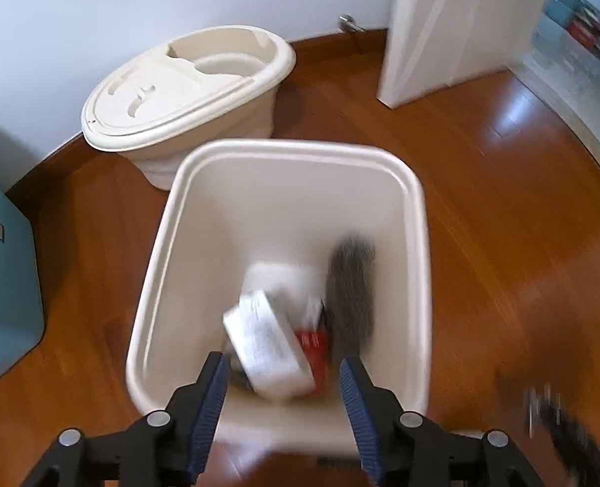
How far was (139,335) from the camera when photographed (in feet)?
0.70

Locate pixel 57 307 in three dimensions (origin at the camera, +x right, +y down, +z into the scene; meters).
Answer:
(-0.471, 0.110, 0.452)

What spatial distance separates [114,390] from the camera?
39.2cm

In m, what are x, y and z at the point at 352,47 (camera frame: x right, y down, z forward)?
(0.162, -0.579, 0.762)

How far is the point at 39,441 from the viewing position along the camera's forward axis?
0.33m

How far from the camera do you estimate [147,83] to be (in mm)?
428

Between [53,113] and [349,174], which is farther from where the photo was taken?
[53,113]

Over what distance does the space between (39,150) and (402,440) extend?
2.662 ft

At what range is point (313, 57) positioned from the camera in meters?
0.73

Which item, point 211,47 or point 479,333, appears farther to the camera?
point 211,47

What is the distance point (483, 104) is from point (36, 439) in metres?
1.35

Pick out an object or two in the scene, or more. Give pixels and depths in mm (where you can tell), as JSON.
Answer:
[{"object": "bin", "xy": [415, 187], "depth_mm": 276}, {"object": "trash", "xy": [270, 341]}]

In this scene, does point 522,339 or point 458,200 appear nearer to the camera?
point 522,339

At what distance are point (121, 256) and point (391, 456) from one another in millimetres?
563

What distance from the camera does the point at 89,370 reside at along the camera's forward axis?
403 millimetres

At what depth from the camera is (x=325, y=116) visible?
639mm

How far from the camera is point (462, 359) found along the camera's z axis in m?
0.42

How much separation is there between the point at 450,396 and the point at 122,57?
877 millimetres
